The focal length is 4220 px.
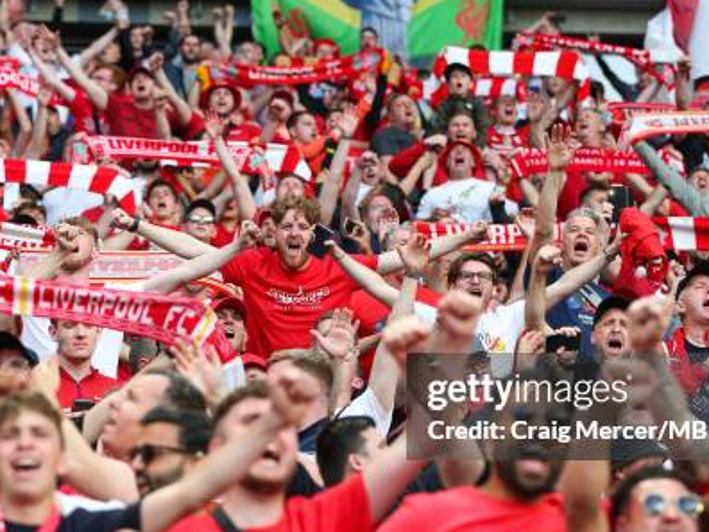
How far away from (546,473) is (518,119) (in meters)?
21.9

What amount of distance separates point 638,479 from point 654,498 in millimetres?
217

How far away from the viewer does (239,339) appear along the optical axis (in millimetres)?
19666

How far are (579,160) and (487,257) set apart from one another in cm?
553

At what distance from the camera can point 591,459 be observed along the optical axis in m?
11.2

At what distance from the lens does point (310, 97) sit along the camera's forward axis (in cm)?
3422

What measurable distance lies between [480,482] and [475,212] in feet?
47.6

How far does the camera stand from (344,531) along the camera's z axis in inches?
468

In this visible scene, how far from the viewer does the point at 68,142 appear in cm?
2917

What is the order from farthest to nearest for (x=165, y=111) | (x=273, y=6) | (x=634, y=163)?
(x=273, y=6) → (x=165, y=111) → (x=634, y=163)

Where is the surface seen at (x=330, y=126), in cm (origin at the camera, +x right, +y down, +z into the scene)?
(-17, -100, 3016)

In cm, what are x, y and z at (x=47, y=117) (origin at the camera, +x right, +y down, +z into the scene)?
(-223, -108, 3059)

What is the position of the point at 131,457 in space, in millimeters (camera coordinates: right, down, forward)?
(-724, 622, 13701)

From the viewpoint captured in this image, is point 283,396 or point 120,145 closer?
point 283,396

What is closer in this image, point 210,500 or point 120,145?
point 210,500

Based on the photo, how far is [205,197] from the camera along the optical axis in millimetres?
25978

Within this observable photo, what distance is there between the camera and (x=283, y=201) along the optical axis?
2083 cm

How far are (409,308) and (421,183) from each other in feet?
35.8

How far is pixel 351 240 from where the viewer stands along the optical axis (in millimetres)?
24721

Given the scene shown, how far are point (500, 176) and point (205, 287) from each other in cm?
739

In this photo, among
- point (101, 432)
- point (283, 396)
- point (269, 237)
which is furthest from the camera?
point (269, 237)

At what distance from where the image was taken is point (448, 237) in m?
20.8

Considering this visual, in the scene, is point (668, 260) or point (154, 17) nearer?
point (668, 260)
